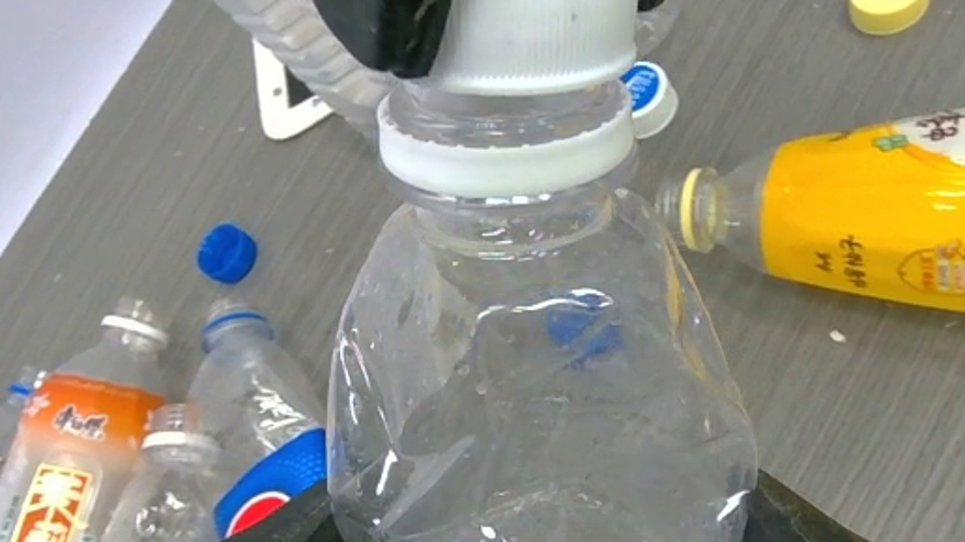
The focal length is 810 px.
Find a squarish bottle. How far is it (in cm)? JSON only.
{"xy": [545, 449], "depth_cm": 10.5}
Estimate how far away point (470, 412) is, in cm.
10.3
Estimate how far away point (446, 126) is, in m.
0.090
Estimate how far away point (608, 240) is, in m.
0.102
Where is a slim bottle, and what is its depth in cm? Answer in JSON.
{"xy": [83, 428], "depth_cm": 36.0}
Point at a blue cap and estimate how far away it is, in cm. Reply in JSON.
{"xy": [225, 256], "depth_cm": 42.5}
